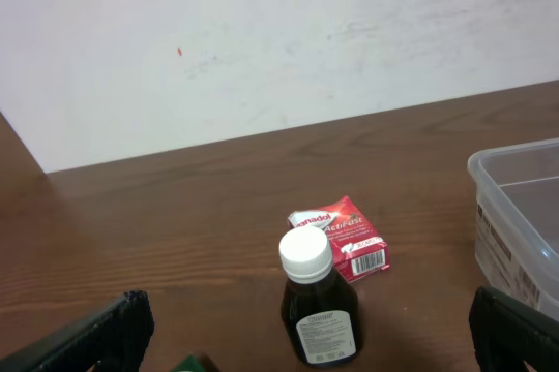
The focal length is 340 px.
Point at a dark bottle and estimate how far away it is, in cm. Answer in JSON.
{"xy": [319, 303], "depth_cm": 20.6}
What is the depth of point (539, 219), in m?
0.291
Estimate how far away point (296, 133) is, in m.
0.598
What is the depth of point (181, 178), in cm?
54.2
